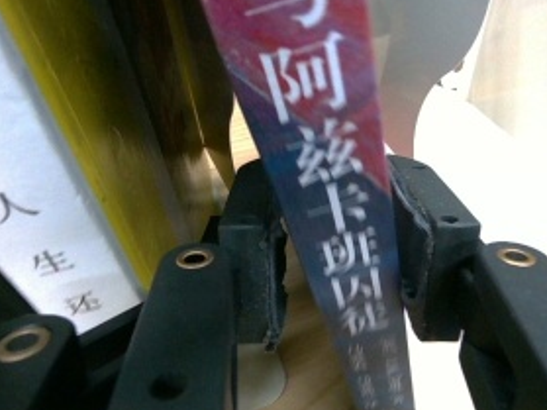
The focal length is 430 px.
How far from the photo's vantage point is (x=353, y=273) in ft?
0.224

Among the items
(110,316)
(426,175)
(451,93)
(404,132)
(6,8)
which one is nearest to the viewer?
(6,8)

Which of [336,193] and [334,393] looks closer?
[336,193]

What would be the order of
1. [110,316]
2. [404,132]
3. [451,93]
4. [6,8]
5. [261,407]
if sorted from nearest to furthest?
1. [6,8]
2. [110,316]
3. [261,407]
4. [404,132]
5. [451,93]

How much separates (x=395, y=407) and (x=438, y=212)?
59 mm

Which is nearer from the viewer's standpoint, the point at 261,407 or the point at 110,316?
the point at 110,316

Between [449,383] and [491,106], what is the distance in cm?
17.5

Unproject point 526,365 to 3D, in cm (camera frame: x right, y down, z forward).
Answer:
(3.2, 2.0, 5.1)

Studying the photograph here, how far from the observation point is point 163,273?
0.234ft

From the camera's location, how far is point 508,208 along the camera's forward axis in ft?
0.666

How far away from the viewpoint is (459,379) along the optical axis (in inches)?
5.92

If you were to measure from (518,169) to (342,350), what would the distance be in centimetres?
18.8

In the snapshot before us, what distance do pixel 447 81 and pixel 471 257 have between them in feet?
0.759

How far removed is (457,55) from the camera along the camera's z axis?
14.9 centimetres

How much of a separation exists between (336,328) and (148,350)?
0.124ft

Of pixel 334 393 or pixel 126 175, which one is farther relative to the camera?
pixel 334 393

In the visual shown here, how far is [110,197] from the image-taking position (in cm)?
6.5

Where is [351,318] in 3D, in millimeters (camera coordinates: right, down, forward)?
(15, 21, 78)

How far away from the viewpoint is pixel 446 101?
0.276 metres

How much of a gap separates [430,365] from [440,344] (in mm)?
10

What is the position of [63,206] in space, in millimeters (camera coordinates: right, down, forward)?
(-27, 0, 56)

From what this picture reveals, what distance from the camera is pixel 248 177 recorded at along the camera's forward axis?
0.330 feet

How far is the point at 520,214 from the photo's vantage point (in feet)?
0.655
